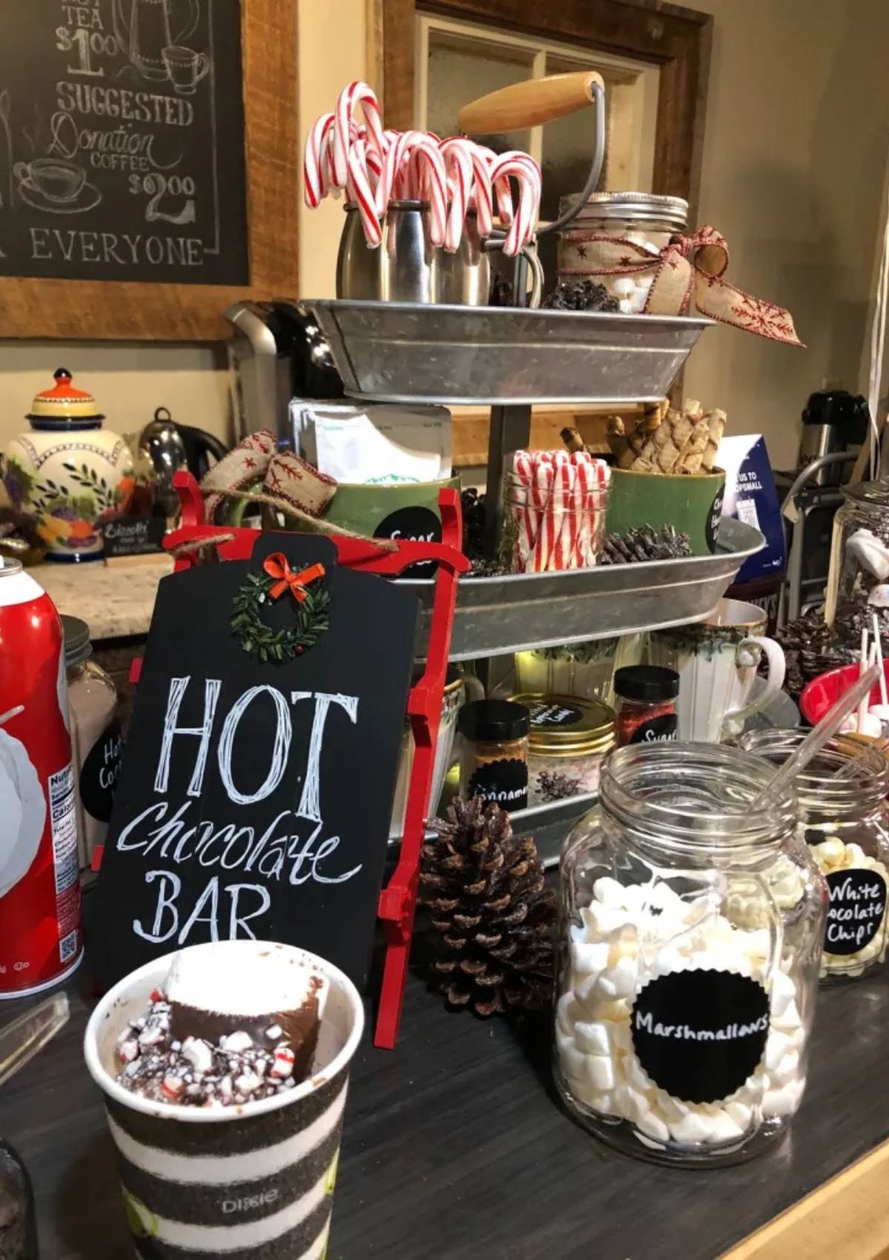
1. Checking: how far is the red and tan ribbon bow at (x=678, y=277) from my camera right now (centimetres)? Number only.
101.1
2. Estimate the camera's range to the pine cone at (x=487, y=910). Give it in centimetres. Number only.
84.1
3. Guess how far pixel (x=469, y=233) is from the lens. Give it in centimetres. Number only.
93.1
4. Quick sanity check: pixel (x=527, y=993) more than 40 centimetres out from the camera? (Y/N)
Y
